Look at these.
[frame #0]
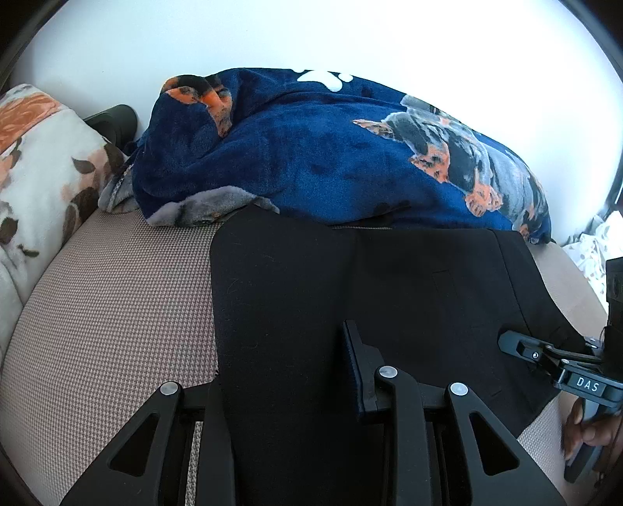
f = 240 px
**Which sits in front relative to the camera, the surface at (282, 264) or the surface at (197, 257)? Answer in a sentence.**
Of the two, the surface at (282, 264) and the surface at (197, 257), the one nearest the camera is the surface at (282, 264).

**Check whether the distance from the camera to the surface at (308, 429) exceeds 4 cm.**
Yep

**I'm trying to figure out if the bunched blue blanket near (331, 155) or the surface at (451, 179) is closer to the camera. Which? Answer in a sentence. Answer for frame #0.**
From the camera's viewpoint, the closer of the bunched blue blanket near (331, 155) and the surface at (451, 179) is the bunched blue blanket near (331, 155).

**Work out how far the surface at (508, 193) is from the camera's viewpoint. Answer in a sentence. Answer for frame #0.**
Relative to the camera, the surface at (508, 193) sits at a depth of 25.8 cm.

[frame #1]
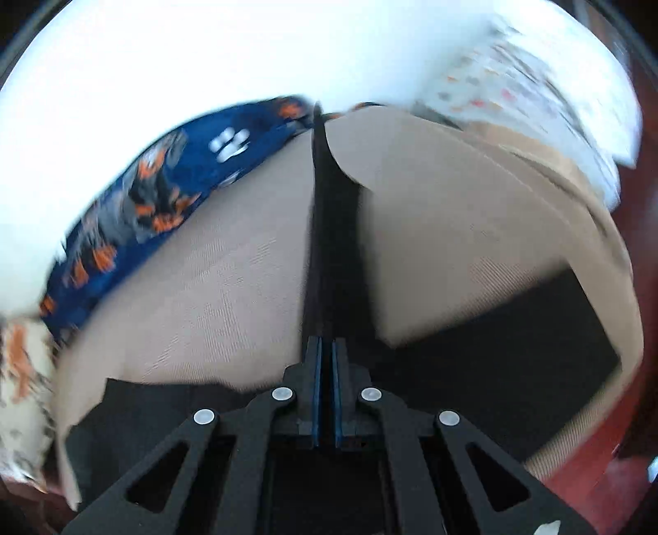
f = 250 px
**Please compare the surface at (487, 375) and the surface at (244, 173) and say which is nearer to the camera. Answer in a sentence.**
From the camera's viewpoint, the closer of the surface at (487, 375) and the surface at (244, 173) is the surface at (487, 375).

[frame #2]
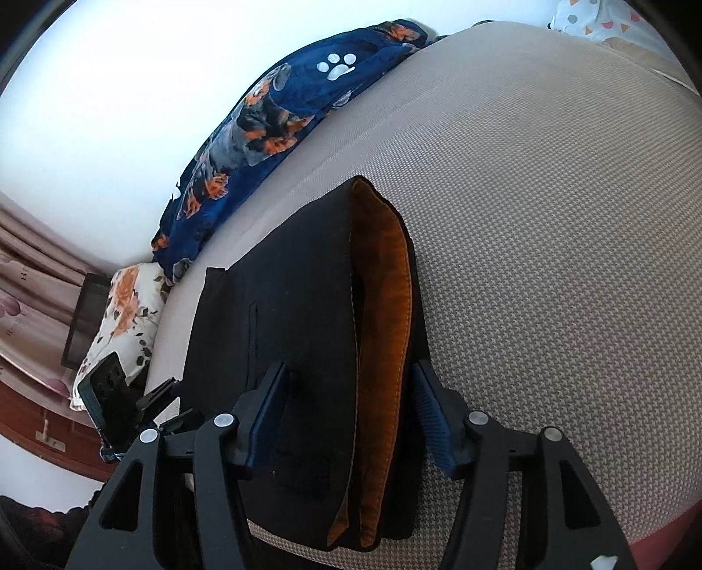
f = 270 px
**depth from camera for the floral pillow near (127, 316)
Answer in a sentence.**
The floral pillow near (127, 316) sits 71.7 cm from the camera.

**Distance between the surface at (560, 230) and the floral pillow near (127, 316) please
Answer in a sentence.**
The surface at (560, 230) and the floral pillow near (127, 316) sit about 108.3 cm from each other.

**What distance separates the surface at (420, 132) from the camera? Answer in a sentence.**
The camera's distance to the surface at (420, 132) comes out to 20.8 cm.

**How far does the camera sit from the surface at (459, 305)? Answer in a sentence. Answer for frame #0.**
Looking through the camera, the surface at (459, 305) is about 16.0 cm away.

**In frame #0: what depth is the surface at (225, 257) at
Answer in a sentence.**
The depth of the surface at (225, 257) is 14.0 cm.

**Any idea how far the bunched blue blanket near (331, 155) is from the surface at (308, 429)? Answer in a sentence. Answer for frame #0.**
The distance of the bunched blue blanket near (331, 155) from the surface at (308, 429) is about 20.4 cm.

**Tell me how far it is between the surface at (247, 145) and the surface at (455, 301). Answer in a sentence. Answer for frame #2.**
Taking depth into account, the surface at (247, 145) and the surface at (455, 301) are 48.8 cm apart.

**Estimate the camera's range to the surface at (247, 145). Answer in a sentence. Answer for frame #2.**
Looking through the camera, the surface at (247, 145) is about 43.1 cm away.

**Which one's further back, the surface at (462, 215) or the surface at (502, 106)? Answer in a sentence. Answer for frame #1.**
For the surface at (462, 215) versus the surface at (502, 106), the deeper object is the surface at (502, 106).

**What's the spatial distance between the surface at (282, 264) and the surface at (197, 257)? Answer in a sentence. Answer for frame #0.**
A string stretched from the surface at (282, 264) to the surface at (197, 257) would measure 8.8 cm.

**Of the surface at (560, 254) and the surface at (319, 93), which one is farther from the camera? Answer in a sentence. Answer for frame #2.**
Seen from the camera, of the surface at (319, 93) and the surface at (560, 254) the further one is the surface at (319, 93).

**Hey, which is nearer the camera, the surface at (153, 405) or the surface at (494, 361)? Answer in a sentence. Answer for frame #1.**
Of the surface at (153, 405) and the surface at (494, 361), nearest the camera position is the surface at (494, 361).

